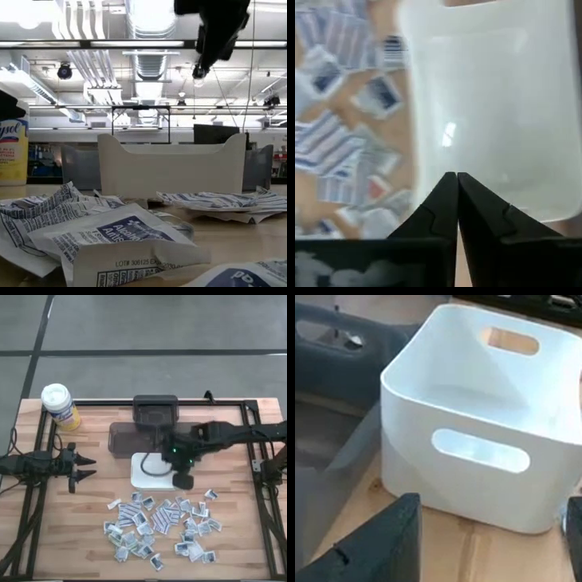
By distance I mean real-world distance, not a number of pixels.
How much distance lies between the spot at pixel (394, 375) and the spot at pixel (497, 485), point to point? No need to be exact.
4 inches.
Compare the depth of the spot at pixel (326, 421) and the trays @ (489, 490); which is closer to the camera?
The trays @ (489, 490).
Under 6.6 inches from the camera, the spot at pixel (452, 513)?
No.
